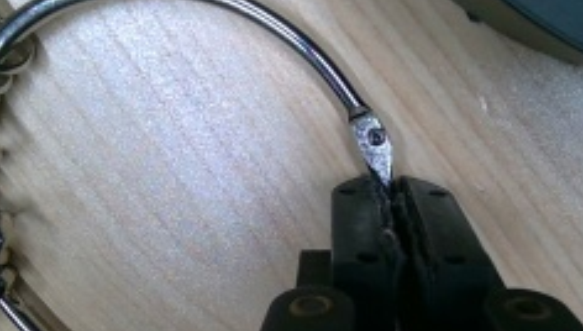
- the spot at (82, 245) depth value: 11.7 centimeters.
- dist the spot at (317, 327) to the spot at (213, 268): 5.3 centimeters.
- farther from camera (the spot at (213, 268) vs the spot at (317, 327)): The spot at (213, 268).
